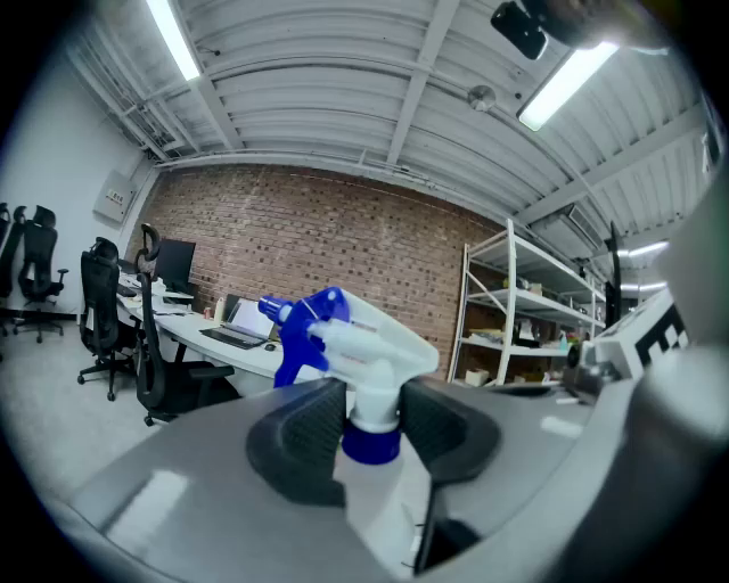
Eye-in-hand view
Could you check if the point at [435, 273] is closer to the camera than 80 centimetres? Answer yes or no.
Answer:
No.
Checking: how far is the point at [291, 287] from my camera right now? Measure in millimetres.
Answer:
Depth: 1404 millimetres.
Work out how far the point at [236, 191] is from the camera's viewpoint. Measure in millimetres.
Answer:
Maybe 1390 millimetres.
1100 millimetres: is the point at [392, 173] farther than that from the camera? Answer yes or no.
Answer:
Yes.
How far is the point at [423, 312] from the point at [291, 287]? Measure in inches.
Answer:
About 47.8 inches.
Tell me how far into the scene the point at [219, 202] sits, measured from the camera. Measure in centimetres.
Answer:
Close to 135.1 centimetres.
